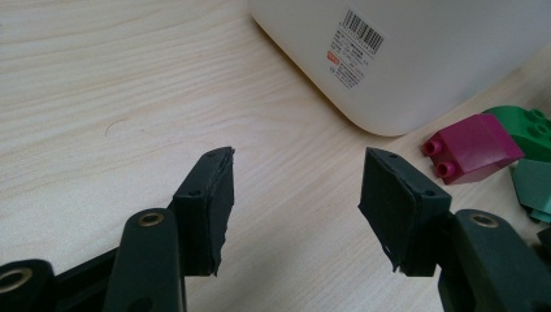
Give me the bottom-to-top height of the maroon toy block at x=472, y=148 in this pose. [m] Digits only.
0.032

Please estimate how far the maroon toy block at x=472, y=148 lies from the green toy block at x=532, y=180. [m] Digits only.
0.051

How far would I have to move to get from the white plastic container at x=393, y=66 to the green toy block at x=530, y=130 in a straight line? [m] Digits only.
0.132

